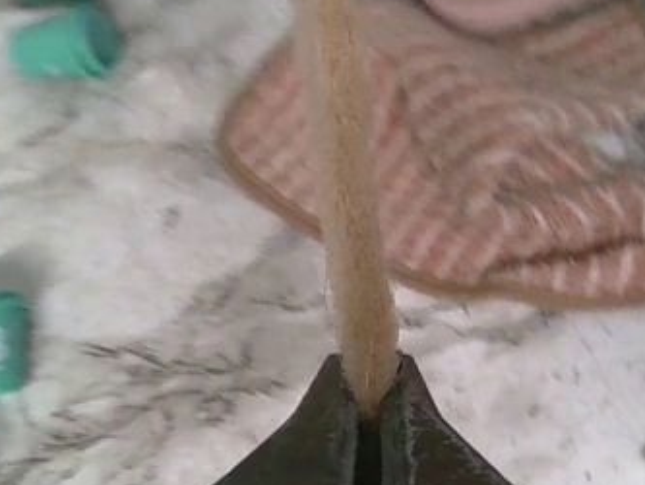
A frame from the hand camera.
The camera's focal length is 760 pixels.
The striped mitt seen at (516,202) is at a depth of 29.5 centimetres.
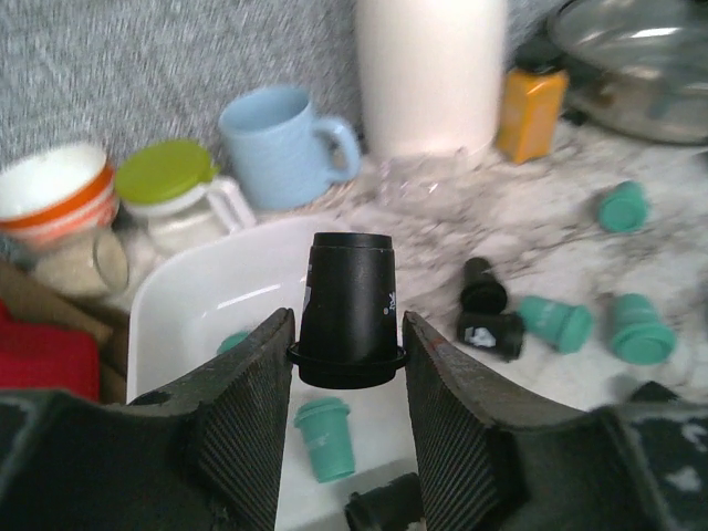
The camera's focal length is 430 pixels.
The black coffee capsule seen at (349,304) is at a depth of 12.7 centimetres.
